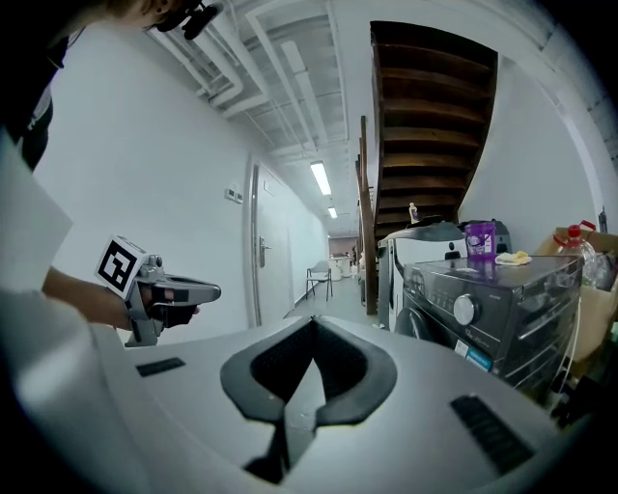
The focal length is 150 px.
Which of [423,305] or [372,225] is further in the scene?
[372,225]

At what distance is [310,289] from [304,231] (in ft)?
4.651

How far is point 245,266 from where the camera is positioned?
1370mm

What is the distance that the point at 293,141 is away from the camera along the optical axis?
170.2 cm

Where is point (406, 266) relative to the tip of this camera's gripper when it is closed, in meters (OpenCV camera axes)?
(0.466, 0.045, 0.527)

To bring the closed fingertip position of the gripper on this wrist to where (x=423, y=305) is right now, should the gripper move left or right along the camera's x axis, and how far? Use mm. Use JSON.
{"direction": "right", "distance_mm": 396}

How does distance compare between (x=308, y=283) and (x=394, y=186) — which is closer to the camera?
(x=394, y=186)

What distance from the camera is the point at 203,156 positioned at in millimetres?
871

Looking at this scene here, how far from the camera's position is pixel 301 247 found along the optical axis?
3008 millimetres

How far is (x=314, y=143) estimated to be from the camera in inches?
63.90

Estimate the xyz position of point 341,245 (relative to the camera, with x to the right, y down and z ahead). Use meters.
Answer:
(0.916, -0.032, 4.361)

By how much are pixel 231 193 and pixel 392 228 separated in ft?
7.012

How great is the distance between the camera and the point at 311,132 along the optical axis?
153.8cm

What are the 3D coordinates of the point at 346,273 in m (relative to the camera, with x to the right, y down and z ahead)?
(1.030, 0.791, 4.186)

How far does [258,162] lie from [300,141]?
629mm

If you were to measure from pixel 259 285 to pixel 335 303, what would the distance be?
5.473 ft

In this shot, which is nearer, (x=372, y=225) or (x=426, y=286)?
(x=426, y=286)

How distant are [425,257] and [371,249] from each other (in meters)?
1.207

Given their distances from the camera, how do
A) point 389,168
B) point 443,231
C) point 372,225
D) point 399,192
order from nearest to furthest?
1. point 443,231
2. point 389,168
3. point 399,192
4. point 372,225

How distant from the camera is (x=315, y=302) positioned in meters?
2.745

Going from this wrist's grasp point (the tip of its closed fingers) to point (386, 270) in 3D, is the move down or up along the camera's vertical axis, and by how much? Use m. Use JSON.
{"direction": "down", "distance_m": 0.151}

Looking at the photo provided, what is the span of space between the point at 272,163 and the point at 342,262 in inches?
124.90

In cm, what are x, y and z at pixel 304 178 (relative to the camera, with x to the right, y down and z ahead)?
(-13.8, -146.5, 299.4)

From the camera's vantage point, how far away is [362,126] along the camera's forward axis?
133.3 centimetres

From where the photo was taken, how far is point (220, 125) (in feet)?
3.205

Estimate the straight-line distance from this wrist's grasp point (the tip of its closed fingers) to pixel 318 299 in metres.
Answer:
2.996

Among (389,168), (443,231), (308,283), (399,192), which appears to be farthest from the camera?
(308,283)
